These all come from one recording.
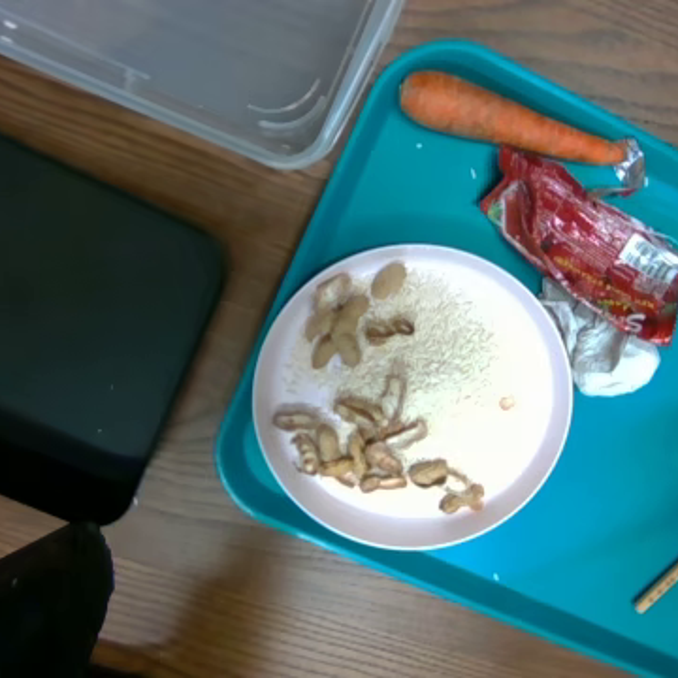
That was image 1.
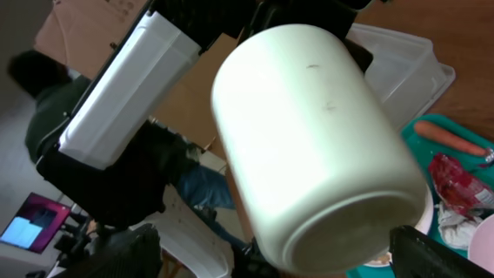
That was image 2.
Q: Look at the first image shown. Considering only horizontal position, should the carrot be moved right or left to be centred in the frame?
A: left
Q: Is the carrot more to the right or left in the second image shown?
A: right
